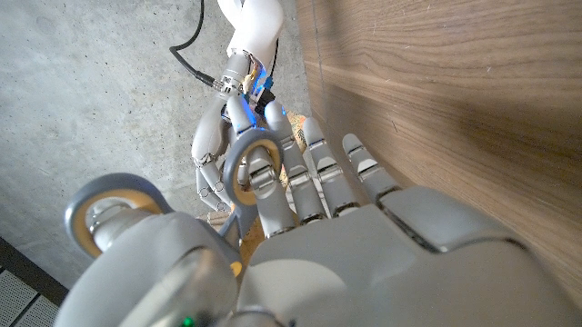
**Question:** In this picture, how far from the camera is the surface at column 207, row 159, in cm? Number only.
**Answer:** 31

**Question:** how far away is the surface at column 476, row 116 from the camera in this shot
Report lengths in cm. Number only.
**Answer:** 20

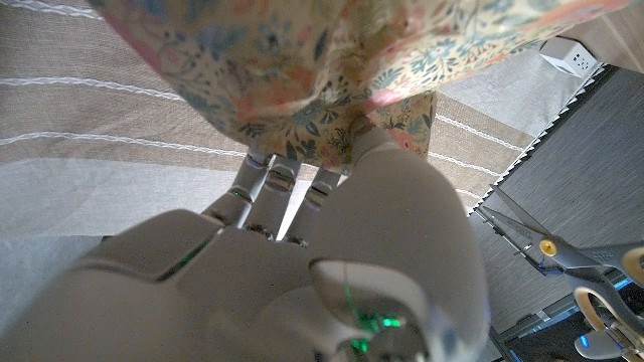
**Question:** In this picture, how far from the camera is the surface at column 581, row 261, in cm? Number only.
**Answer:** 22

**Question:** how far away is the surface at column 547, row 71 from the camera in this shot
Report lengths in cm. Number only.
**Answer:** 70

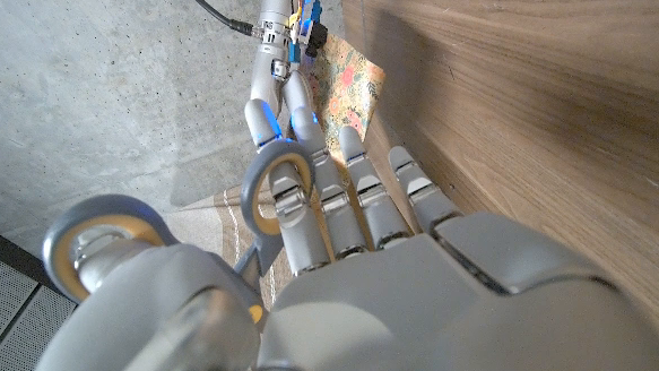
**Question:** In this picture, how far from the camera is the surface at column 521, row 130, in cm? Number only.
**Answer:** 26

**Question:** how far away is the surface at column 506, row 60 from the camera in this shot
Report lengths in cm. Number only.
**Answer:** 25

